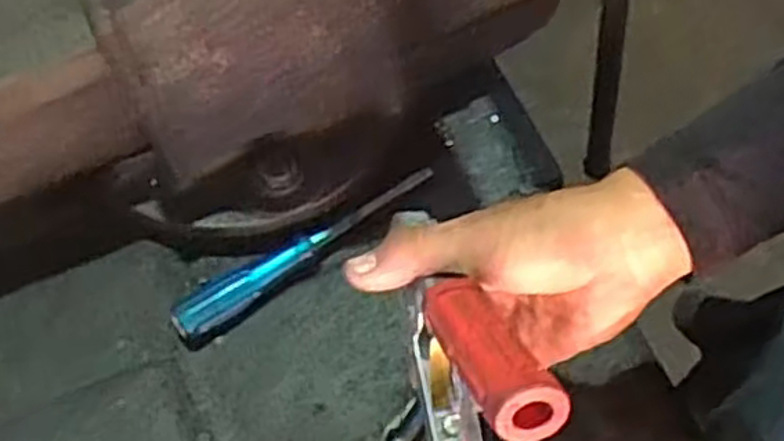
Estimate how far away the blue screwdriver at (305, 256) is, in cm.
59.3
